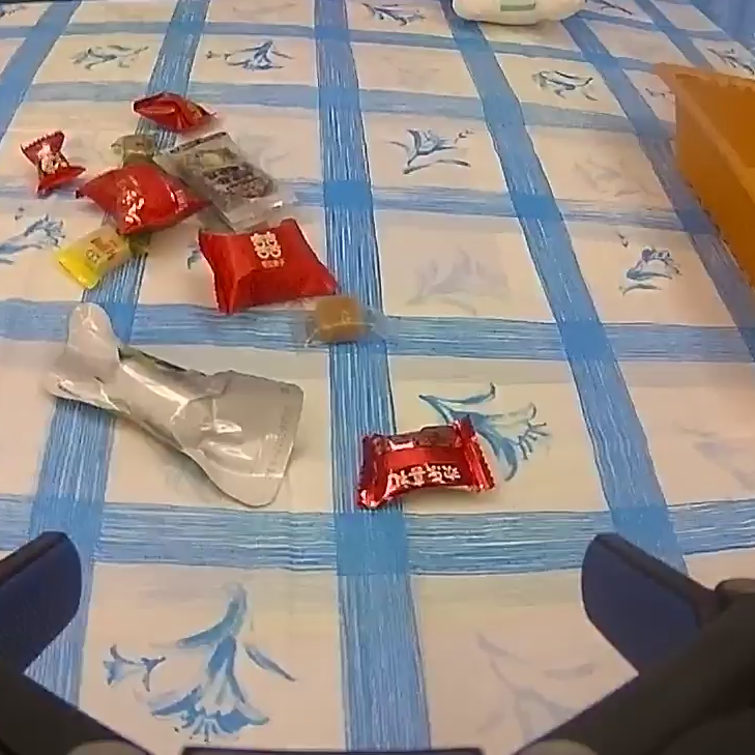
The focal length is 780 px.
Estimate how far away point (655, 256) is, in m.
0.435
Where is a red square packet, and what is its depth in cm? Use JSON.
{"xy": [266, 265], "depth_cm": 36.1}
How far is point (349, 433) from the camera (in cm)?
32.9
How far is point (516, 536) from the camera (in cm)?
29.9
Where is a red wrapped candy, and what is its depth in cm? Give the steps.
Pixel: (424, 465)
Edges: (357, 474), (484, 453)
Size in pixels = √((484 − 357)² + (474 − 453)²) = 129 px
Real size ≈ 5.2 cm
Depth = focal length × real size / size in pixels = 780 × 5.2 / 129 = 31.4 cm
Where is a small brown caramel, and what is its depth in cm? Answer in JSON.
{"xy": [336, 320], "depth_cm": 35.8}
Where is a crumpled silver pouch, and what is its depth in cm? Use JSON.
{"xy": [189, 413], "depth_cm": 30.6}
